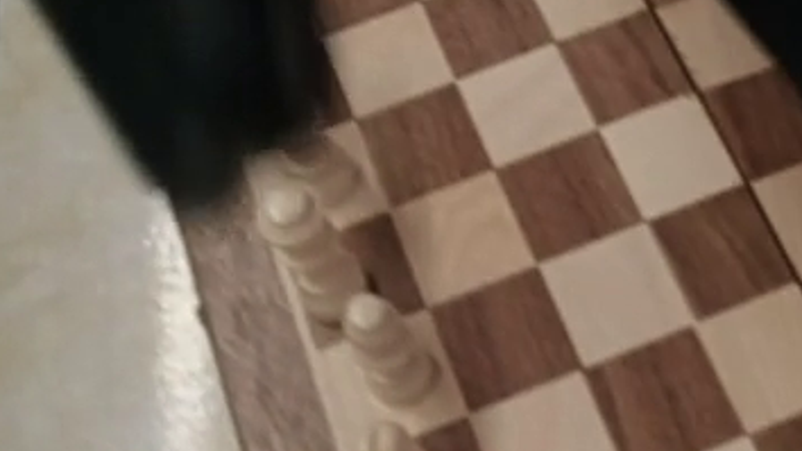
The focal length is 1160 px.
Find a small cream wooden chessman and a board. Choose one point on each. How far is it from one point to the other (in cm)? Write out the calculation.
Small cream wooden chessman: at (399, 370), depth ≈ 26.3 cm
Board: at (775, 341), depth ≈ 27.7 cm
Gap across the image ≈ 9.0 cm
Depth gap = 27.7 - 26.3 = 1.4 cm
Straight-line distance = √(gap across the image² + depth gap²) = √(9.0² + 1.4²) = 9.1 cm
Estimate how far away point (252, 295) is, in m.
0.296
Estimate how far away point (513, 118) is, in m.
0.308
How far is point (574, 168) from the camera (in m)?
0.300
